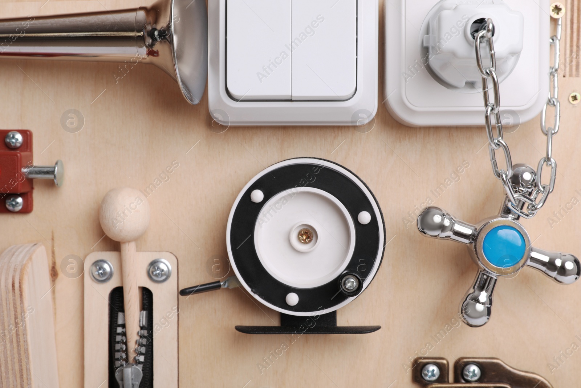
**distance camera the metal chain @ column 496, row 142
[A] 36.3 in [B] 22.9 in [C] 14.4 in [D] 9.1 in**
D

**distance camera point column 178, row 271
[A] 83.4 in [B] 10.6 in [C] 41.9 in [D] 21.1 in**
B

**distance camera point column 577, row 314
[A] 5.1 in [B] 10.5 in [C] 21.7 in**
B

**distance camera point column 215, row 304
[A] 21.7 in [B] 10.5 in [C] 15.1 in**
B

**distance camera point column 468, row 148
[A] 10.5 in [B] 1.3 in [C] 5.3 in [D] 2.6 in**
A

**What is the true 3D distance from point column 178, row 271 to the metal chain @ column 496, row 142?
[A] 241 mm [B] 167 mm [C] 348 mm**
B

